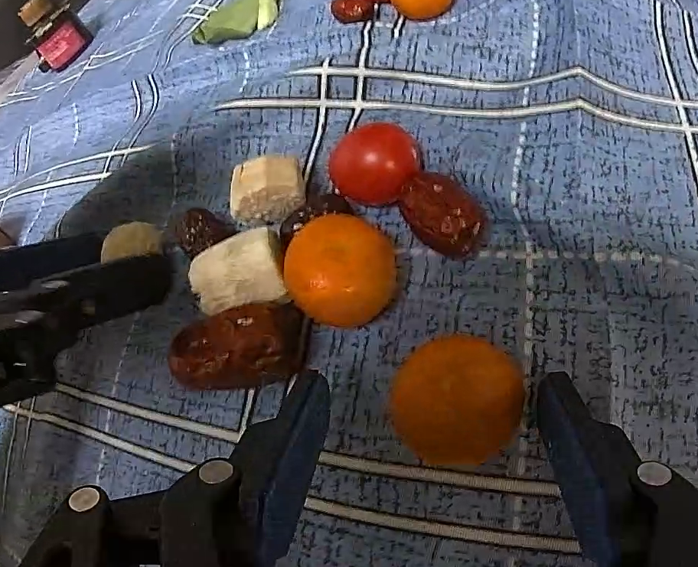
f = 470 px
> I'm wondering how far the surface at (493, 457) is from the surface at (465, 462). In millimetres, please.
14 mm
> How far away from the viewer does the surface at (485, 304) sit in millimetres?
137 mm
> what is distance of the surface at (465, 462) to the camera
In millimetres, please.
107 mm
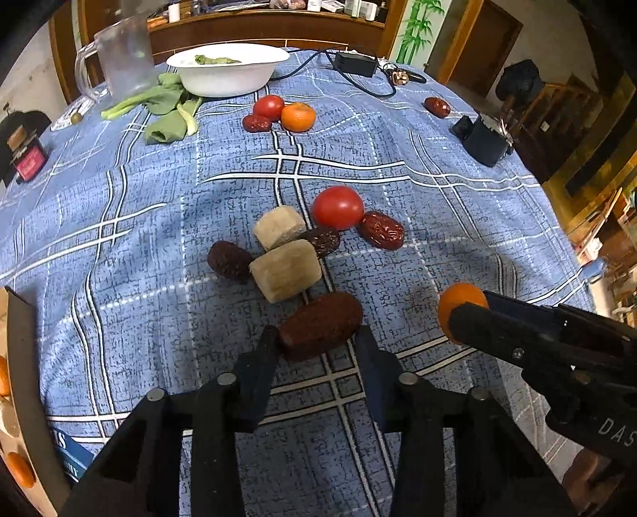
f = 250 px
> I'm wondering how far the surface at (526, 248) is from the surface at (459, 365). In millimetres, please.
166 mm
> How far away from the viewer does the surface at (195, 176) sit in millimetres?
168 mm
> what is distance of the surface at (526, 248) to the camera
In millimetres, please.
190 mm
